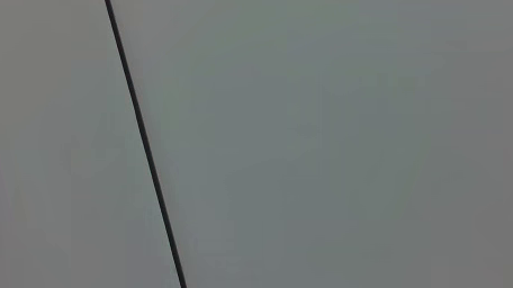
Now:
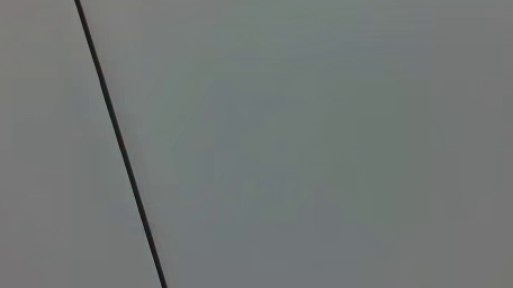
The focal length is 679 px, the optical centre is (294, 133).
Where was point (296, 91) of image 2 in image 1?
[335, 127]
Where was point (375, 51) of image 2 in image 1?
[417, 86]
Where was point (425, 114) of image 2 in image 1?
[469, 153]
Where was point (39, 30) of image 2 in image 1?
[76, 60]
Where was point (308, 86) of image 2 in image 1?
[347, 121]
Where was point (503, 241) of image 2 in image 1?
out of view
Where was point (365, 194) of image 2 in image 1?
[404, 235]
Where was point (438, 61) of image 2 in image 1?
[482, 98]
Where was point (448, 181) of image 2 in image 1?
[491, 224]
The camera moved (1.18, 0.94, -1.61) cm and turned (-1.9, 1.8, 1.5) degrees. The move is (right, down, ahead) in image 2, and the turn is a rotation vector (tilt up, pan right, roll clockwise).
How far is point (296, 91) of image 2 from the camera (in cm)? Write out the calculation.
Same point in image 1: (335, 127)
Lens distortion: small
Without the rotation = (335, 127) rotated by (1.9, -1.8, -1.5) degrees = (313, 104)
Parallax in x = 313 - 296 = 17 px
Pixels from centre = 313 - 294 = 19 px
Depth = (focal length × move right - pixels from centre × move ahead) / parallax = (679 × 1.18 - 19 × (-1.61)) / 17 = (801.22 - (-30.59)) / 17 = 831.81 / 17 = 48.9 cm
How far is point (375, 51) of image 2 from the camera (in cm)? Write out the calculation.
Same point in image 1: (417, 86)
Lens distortion: small
Without the rotation = (417, 86) rotated by (1.9, -1.8, -1.5) degrees = (394, 61)
Parallax in x = 394 - 375 = 19 px
Pixels from centre = 394 - 294 = 100 px
Depth = (focal length × move right - pixels from centre × move ahead) / parallax = (679 × 1.18 - 100 × (-1.61)) / 19 = (801.22 - (-161)) / 19 = 962.22 / 19 = 50.6 cm
